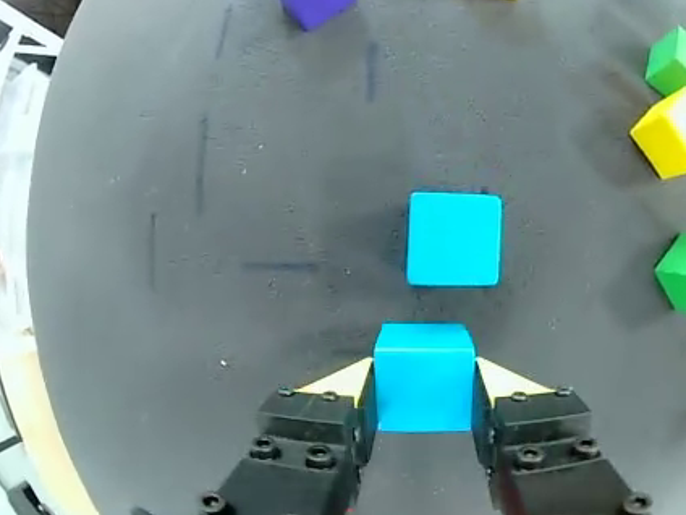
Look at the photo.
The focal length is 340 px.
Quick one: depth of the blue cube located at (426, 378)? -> 4 inches.
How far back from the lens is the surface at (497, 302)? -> 5 inches.
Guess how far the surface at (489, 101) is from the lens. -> 5 inches.
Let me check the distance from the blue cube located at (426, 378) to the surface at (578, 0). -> 8 inches.
